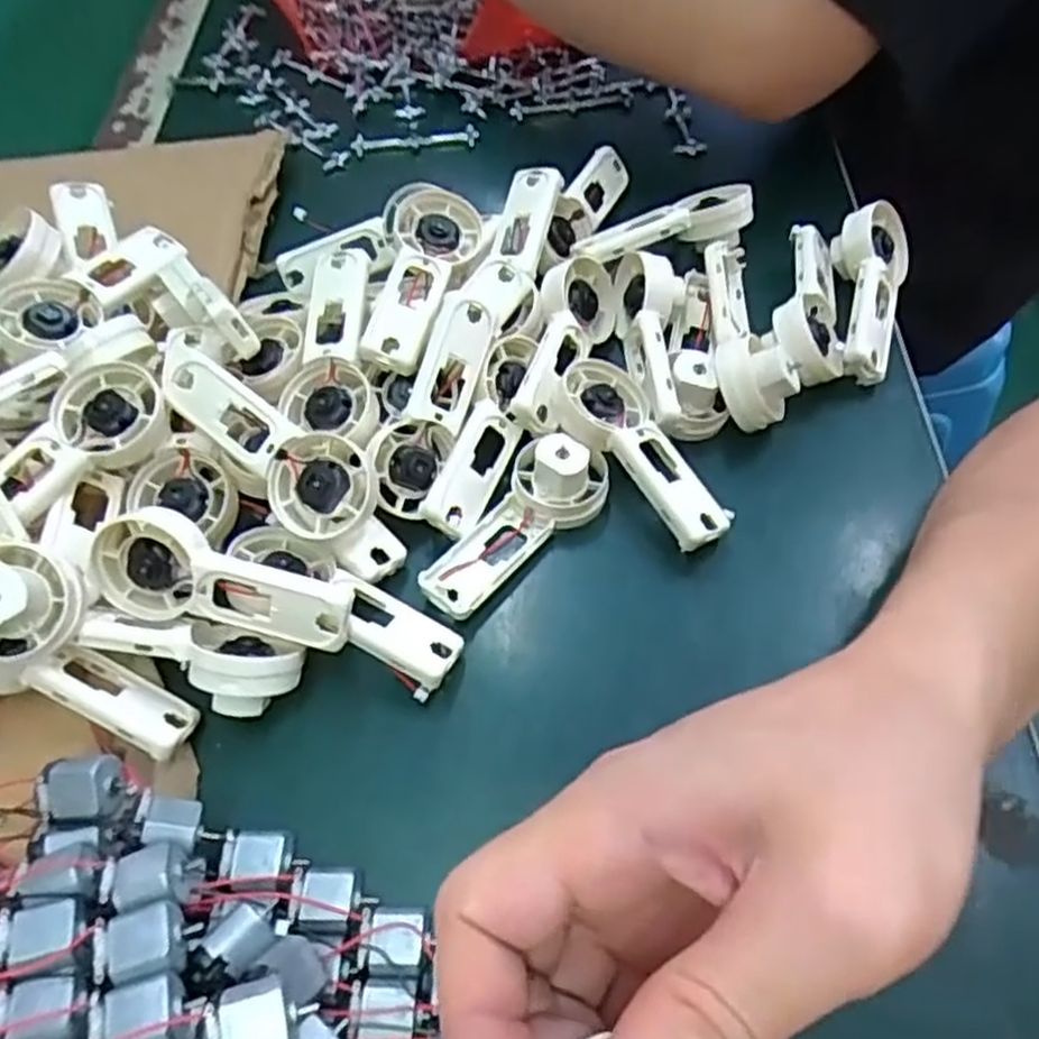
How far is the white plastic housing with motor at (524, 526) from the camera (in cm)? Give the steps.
Endpoints: (587, 448), (450, 616)
Physical span ≈ 8.6 cm
Apparent span = √((587 - 450)² + (616 - 448)²) = 217 px
Focal length ≈ 850 px
Depth = focal length · physical span / apparent span = 850 · 8.6 / 217 = 33.7 cm
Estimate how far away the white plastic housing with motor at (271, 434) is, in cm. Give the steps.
Endpoints: (162, 374), (376, 506)
Physical span ≈ 9.7 cm
Apparent span = √((376 - 162)² + (506 - 374)²) = 251 px
Depth = focal length · physical span / apparent span = 850 · 9.7 / 251 = 32.8 cm
